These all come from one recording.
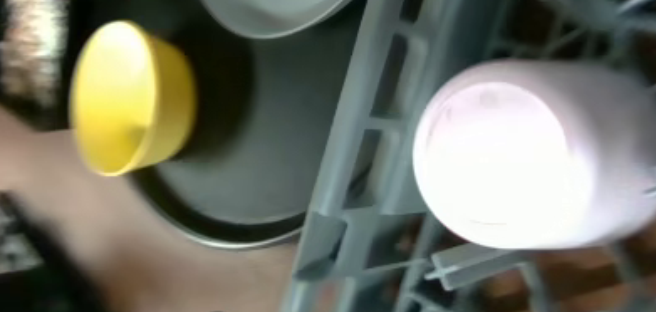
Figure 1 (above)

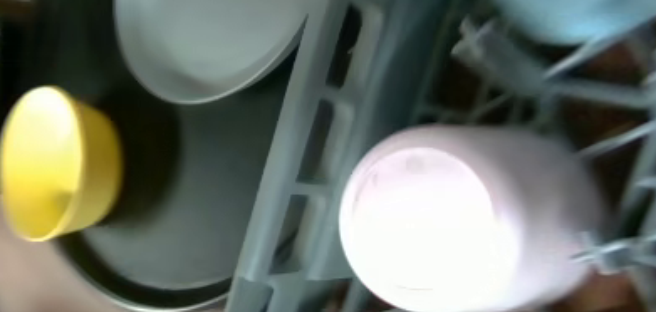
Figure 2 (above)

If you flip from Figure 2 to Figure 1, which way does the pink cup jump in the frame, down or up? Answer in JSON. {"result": "up"}
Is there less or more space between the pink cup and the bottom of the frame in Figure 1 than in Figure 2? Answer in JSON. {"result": "more"}
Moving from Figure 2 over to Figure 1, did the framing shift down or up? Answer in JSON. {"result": "down"}
